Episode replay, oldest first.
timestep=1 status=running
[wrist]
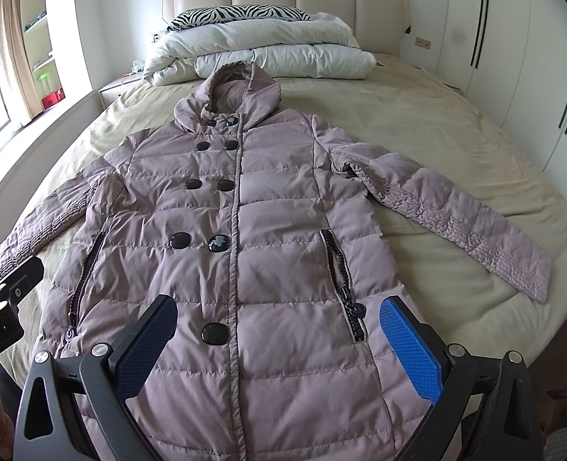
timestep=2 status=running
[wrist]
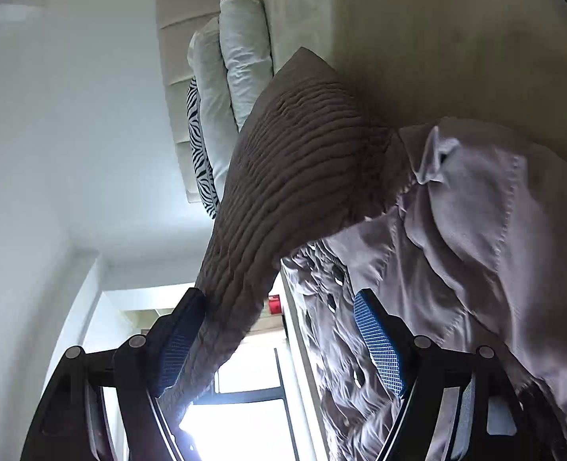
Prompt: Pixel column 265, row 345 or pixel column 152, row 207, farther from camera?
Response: pixel column 265, row 345

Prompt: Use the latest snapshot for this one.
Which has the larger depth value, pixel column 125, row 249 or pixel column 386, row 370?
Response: pixel column 125, row 249

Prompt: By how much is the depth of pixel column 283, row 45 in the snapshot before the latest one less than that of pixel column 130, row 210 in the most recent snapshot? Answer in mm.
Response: 1135

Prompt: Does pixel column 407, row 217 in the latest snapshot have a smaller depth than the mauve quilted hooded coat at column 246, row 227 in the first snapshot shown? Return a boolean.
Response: True

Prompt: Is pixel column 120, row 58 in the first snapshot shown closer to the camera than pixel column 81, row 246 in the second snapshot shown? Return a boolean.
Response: True

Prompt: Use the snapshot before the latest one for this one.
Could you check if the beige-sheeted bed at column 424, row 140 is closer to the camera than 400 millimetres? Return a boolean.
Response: False

